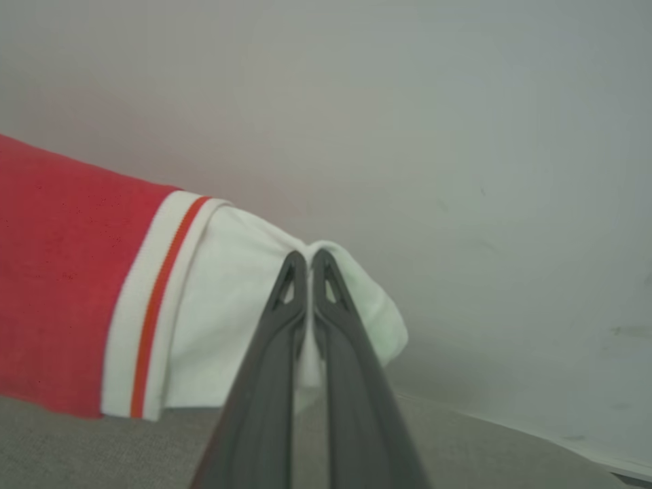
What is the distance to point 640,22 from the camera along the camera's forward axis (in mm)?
198

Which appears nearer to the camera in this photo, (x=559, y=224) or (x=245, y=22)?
(x=245, y=22)

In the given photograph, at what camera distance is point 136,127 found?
0.284m

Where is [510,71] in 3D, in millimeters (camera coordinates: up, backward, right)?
(116, -224, 123)

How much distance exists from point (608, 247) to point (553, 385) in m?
0.227

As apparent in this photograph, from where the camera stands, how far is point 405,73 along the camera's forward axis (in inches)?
9.17

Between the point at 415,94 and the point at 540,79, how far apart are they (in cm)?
8.1

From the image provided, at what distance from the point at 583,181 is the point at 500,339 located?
20.5cm

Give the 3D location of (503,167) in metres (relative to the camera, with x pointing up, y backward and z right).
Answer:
(0.061, -0.266, 0.139)

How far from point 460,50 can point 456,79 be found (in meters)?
0.018

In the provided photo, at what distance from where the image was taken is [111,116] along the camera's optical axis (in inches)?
11.04

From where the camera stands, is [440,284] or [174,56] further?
[440,284]

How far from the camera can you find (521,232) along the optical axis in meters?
0.300

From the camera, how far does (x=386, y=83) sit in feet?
0.783

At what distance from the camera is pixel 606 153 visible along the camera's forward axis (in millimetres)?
249

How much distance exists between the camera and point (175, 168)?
0.305 m

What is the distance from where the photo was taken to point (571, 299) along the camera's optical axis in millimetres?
340

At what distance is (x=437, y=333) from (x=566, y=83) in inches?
10.94

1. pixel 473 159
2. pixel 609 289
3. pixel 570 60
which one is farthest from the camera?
pixel 609 289

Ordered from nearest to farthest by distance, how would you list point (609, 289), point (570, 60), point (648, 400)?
point (570, 60), point (609, 289), point (648, 400)

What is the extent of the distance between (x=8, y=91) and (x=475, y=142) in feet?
1.363

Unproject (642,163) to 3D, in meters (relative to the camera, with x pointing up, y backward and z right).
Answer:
(0.060, -0.249, 0.234)

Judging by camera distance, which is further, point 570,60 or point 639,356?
point 639,356
